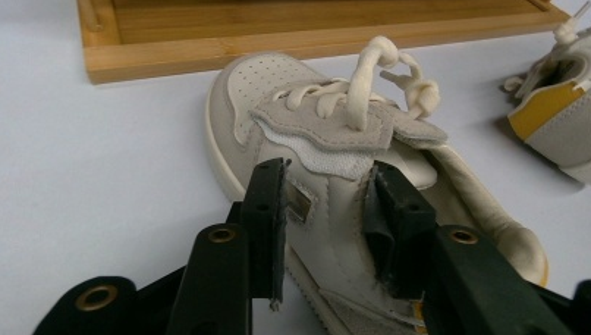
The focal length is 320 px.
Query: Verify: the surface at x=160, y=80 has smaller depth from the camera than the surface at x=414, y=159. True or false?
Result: False
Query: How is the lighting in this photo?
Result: Rather dim and soft
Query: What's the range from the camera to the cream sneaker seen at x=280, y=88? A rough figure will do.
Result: 148 mm
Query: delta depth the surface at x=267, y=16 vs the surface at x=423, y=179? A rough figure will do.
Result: 118 mm
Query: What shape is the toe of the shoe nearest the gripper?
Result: The toe is rounded.
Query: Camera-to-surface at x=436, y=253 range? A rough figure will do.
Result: 69 mm
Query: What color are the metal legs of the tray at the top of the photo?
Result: No metal legs can be seen on the tray, which looks like it's made of light brown wood.
